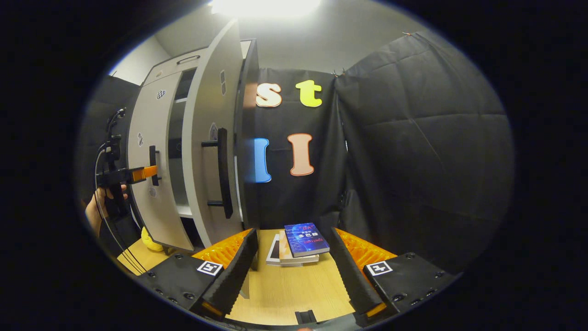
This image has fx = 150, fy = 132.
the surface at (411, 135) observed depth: 39.0 cm
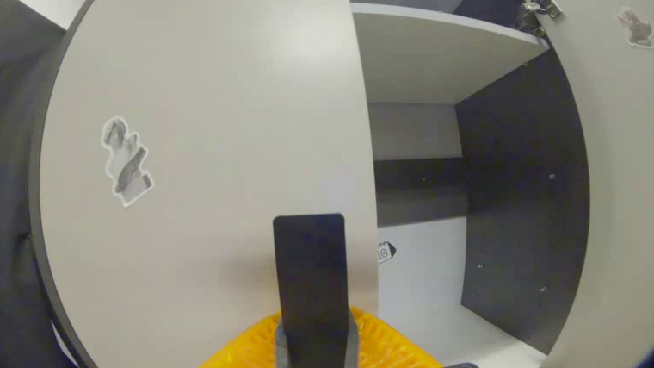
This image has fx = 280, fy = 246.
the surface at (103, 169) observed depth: 16.4 cm
